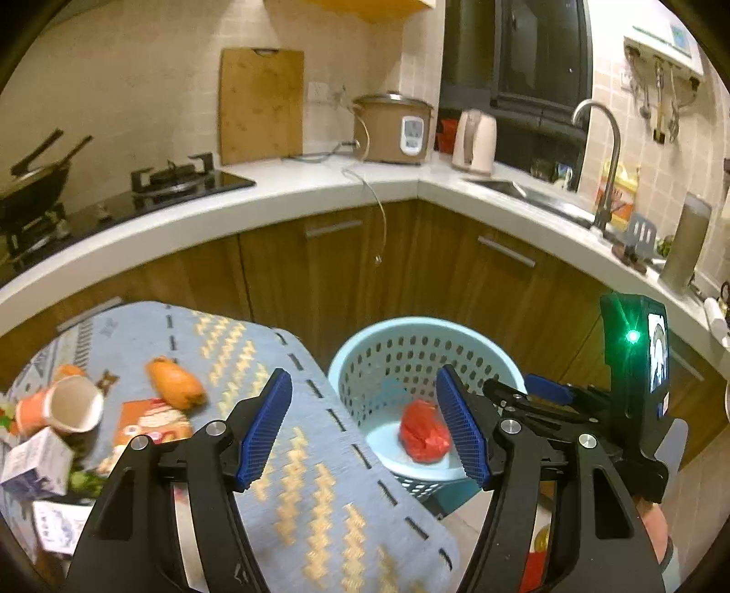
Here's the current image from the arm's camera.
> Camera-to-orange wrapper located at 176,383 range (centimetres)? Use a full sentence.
Seen from the camera, the orange wrapper located at 176,383 lies at a depth of 20.0 cm.
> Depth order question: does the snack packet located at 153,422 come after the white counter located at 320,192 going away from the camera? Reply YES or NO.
NO.
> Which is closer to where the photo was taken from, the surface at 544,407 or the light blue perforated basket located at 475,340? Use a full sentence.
Comparing how far the surface at 544,407 and the light blue perforated basket located at 475,340 are from the camera, the nearer is the surface at 544,407.
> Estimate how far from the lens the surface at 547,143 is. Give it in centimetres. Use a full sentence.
The image puts the surface at 547,143 at a depth of 79.5 cm.
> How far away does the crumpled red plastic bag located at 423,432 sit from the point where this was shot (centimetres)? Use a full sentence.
Along the camera's viewing axis, the crumpled red plastic bag located at 423,432 is 48.1 cm out.
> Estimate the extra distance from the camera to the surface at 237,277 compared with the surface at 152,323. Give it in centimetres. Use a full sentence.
The extra depth of the surface at 237,277 over the surface at 152,323 is 18.2 cm.
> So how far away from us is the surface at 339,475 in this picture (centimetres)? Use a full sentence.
Along the camera's viewing axis, the surface at 339,475 is 19.0 cm out.
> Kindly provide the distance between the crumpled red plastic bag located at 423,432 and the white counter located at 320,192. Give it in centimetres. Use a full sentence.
The distance separating the crumpled red plastic bag located at 423,432 and the white counter located at 320,192 is roughly 48.7 cm.
